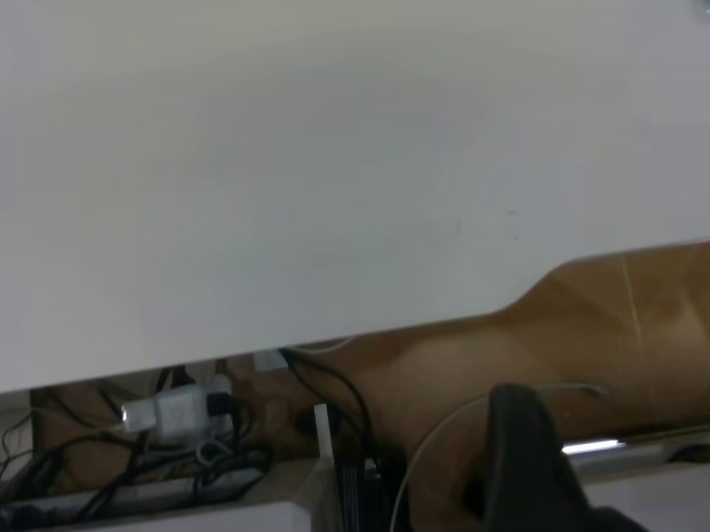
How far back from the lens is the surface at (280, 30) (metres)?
0.465 m
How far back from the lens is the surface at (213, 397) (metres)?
1.592 m
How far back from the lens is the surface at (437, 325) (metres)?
0.434 m
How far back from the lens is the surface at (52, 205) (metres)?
0.455 m
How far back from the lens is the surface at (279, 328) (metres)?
0.436 m
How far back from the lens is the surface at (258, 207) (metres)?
0.449 m
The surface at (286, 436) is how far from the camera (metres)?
1.622 m
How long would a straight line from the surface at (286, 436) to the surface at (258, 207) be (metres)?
1.254 m
